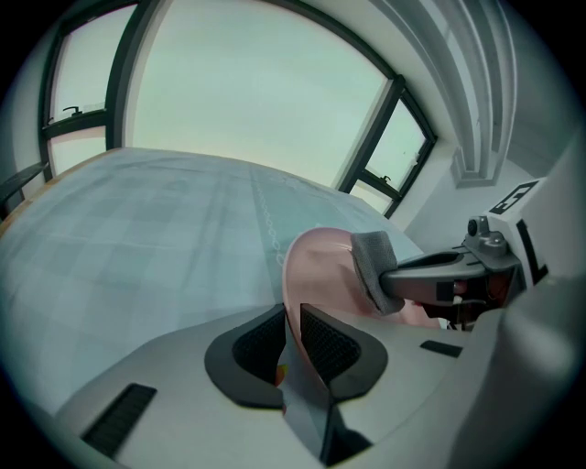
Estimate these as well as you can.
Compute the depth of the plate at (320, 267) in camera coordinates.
Roughly 0.173 metres
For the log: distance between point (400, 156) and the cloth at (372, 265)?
Roughly 1.557 metres
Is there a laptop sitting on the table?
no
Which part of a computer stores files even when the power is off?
the storage drive
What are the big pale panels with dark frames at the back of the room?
windows
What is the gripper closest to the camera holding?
a pink plate
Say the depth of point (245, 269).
Roughly 0.143 metres
